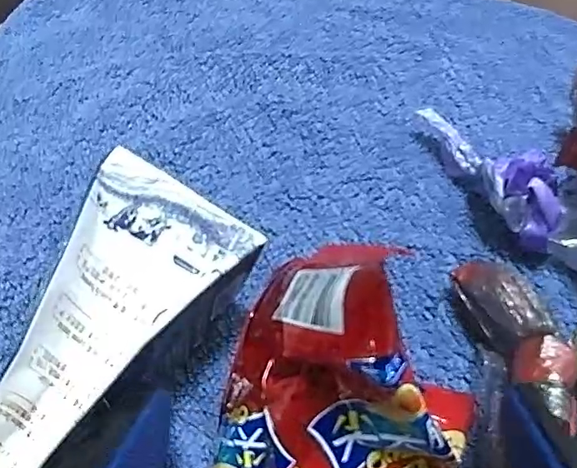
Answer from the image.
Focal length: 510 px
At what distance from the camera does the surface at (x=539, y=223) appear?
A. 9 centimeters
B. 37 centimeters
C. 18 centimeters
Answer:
C. 18 centimeters
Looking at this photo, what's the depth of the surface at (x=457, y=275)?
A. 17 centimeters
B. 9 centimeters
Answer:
A. 17 centimeters
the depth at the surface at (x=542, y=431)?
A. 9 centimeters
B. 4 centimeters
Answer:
A. 9 centimeters
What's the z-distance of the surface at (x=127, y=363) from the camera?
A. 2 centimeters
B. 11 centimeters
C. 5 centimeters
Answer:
B. 11 centimeters
